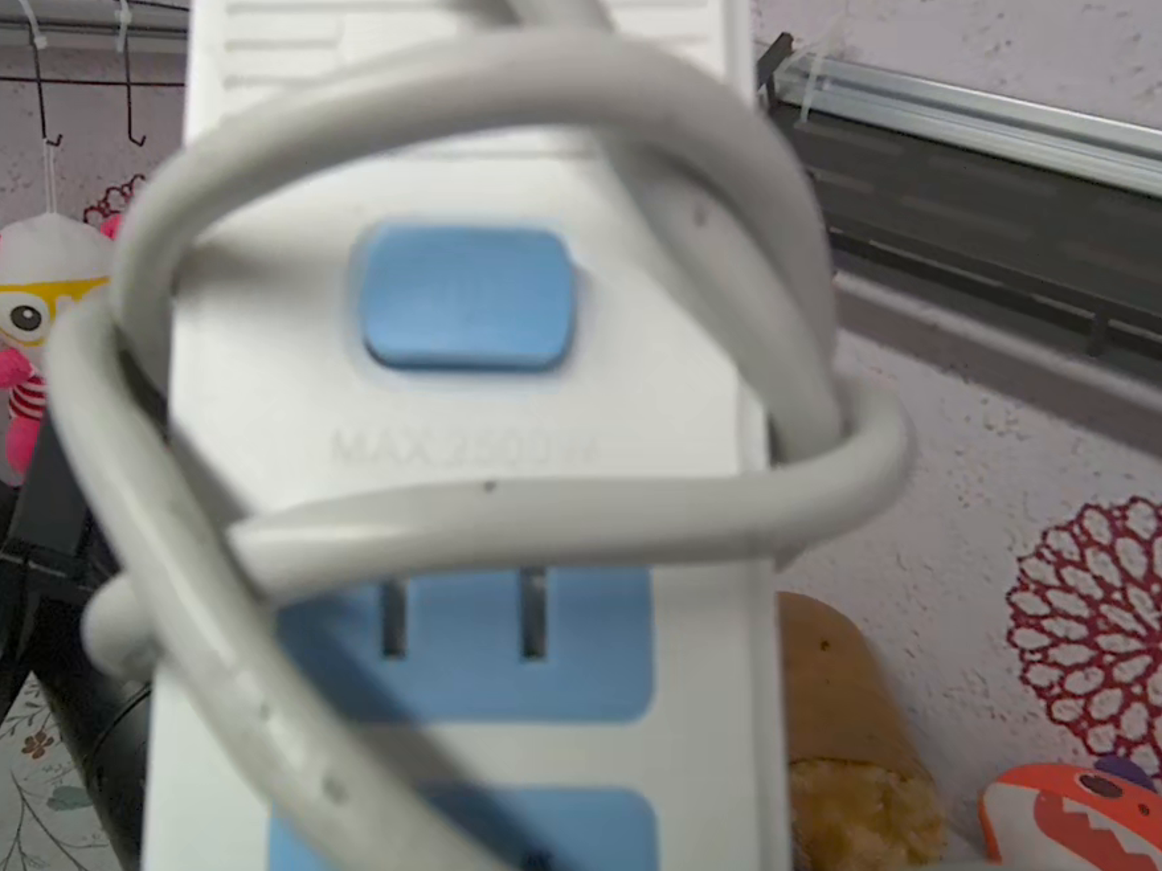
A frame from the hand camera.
Edge to edge, how wide is the rounded blue button? Tell me briefly.
Answer:
The rounded blue button: about 13mm.
Tell me how far it is between the rounded blue button near [467, 299] and the power strip near [479, 457]. Tell me briefly.
Answer:
It's about 13mm.
Camera distance of the rounded blue button? Tell me briefly.
Answer:
I'd say 81mm.
The rounded blue button length? Tell me briefly.
Answer:
My estimate is 20mm.
